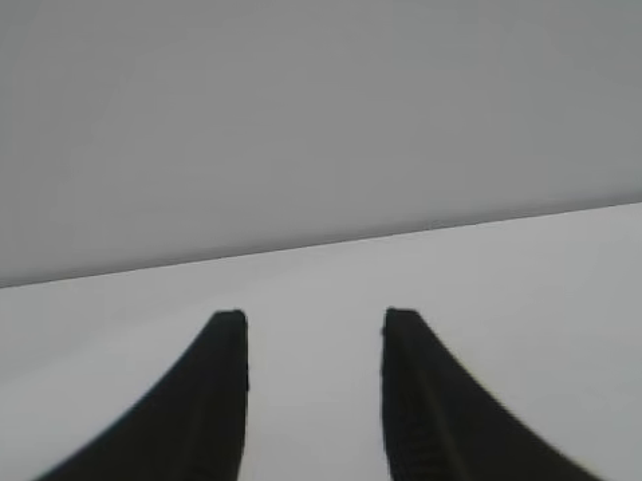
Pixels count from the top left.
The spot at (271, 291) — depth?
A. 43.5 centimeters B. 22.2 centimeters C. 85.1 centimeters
A. 43.5 centimeters

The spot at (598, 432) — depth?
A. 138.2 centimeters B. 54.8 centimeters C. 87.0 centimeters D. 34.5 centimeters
D. 34.5 centimeters

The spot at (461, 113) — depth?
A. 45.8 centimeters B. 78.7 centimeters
A. 45.8 centimeters

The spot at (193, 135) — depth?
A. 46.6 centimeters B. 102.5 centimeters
A. 46.6 centimeters

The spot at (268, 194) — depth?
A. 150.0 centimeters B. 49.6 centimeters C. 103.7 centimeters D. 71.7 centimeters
B. 49.6 centimeters

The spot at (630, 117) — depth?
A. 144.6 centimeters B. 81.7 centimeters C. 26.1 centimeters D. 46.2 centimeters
D. 46.2 centimeters

